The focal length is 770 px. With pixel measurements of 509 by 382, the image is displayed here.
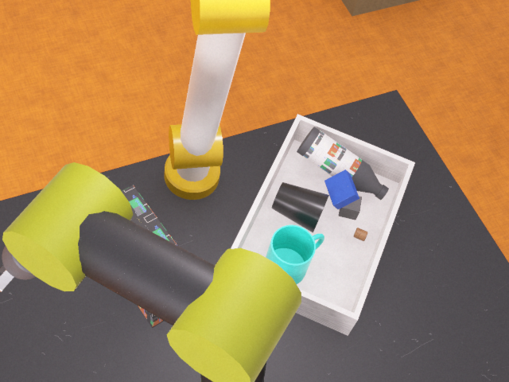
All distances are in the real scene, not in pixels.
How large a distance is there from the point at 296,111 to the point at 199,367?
1.793 m

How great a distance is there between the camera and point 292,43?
2746mm

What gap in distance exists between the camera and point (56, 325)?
136.5 cm

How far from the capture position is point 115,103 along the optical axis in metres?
2.503

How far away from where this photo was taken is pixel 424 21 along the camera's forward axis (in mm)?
2895

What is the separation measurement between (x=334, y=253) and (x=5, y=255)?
2.214 feet

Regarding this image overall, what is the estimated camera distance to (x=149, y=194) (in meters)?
1.532

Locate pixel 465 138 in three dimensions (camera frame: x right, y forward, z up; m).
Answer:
(0.720, 2.622, 0.180)

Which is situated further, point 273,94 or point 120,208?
point 273,94

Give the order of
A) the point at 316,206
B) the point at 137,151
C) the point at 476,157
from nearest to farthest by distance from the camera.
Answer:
1. the point at 316,206
2. the point at 137,151
3. the point at 476,157

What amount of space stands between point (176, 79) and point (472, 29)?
1.157 metres

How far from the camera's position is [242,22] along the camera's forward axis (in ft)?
3.309

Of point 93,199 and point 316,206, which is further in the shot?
point 316,206

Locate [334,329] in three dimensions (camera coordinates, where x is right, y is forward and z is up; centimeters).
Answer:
(14.9, 142.9, -25.7)

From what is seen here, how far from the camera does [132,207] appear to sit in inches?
49.58

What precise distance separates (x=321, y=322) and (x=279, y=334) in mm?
595

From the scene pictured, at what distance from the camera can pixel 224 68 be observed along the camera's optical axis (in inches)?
44.78
